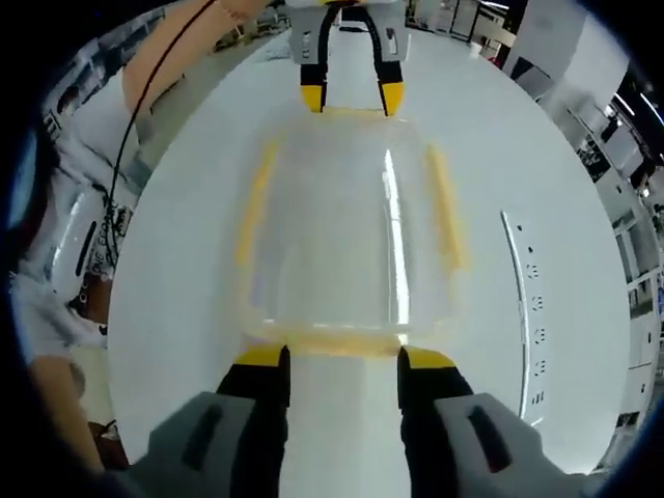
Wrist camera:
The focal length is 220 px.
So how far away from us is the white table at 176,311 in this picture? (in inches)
7 inches.
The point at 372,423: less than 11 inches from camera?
Yes.
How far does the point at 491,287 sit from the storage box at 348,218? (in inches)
7 inches.
